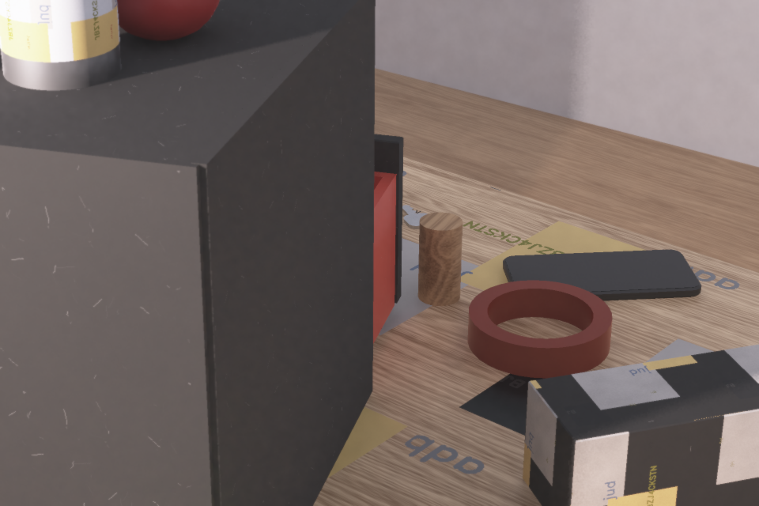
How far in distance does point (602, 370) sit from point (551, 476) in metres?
0.08

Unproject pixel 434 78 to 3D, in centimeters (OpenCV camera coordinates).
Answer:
(15.0, -47.4, 439.4)

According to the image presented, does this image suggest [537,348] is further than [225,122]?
Yes

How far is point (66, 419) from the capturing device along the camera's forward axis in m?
0.80

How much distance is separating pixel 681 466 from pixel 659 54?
122.05 inches

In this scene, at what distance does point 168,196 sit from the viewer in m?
0.73

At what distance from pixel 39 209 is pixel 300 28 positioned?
0.698 ft

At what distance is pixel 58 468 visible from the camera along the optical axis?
0.82 meters

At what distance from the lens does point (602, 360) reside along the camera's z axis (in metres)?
1.14

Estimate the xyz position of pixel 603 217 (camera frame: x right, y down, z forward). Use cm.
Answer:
(50.4, -8.1, 362.8)

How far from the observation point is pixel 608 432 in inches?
36.49

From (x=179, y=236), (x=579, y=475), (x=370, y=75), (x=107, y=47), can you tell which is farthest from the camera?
(x=370, y=75)

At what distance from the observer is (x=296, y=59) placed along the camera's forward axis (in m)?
0.85

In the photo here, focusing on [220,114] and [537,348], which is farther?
[537,348]

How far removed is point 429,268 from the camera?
47.47 inches

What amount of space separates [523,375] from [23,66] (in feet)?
1.51

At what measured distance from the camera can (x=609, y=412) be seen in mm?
947
